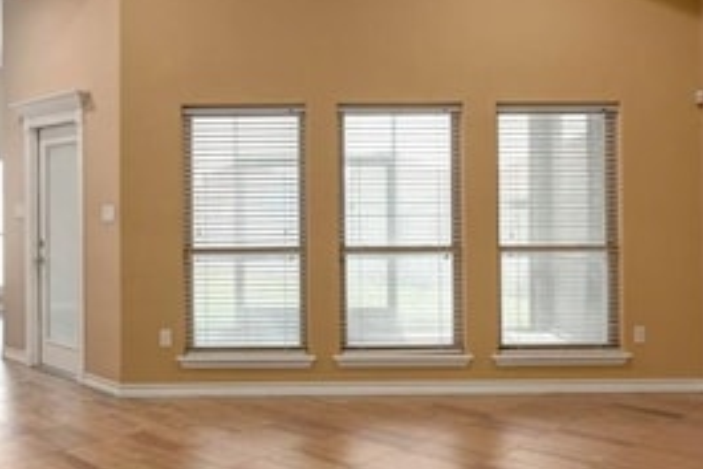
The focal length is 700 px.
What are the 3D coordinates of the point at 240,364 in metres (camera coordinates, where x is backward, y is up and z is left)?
(-5.03, -0.93, 0.83)

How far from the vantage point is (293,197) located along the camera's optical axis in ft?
16.7

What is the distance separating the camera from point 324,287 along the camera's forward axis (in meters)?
5.08

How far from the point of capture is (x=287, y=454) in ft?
12.7

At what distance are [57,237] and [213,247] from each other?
5.19ft

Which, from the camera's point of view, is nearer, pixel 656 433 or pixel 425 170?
pixel 656 433

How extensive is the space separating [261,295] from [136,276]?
0.91 meters

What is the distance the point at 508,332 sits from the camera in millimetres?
5228

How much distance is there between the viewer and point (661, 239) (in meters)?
5.27

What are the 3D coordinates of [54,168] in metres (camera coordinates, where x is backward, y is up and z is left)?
(-5.64, 0.56, 2.51)

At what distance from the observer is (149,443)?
4001 millimetres

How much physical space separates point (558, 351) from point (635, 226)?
3.42 ft

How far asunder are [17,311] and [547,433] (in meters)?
4.56

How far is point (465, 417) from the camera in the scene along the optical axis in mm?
4624

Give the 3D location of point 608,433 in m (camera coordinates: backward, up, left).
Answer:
(-4.34, -1.15, -1.47)

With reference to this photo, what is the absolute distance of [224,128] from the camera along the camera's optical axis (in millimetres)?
5028

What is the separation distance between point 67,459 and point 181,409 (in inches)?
42.0

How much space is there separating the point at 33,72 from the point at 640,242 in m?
4.97

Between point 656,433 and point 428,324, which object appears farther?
point 428,324

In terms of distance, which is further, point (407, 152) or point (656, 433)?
point (407, 152)

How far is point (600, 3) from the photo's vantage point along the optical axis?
17.0ft
